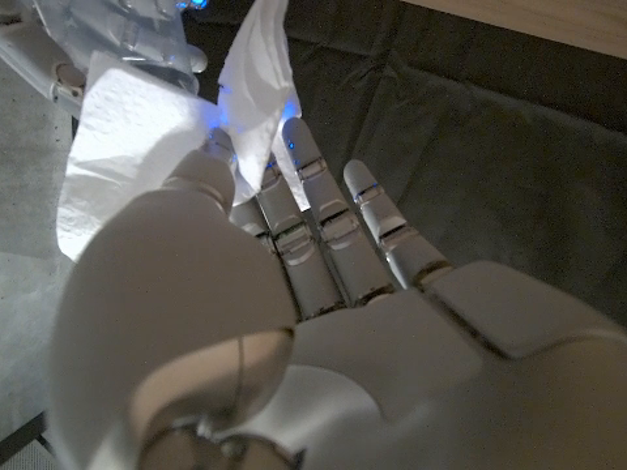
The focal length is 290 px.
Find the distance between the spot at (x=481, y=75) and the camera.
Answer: 43.8 cm.
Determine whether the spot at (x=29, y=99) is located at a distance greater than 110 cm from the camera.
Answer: Nope.
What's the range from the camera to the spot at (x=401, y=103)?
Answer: 47.7 cm.
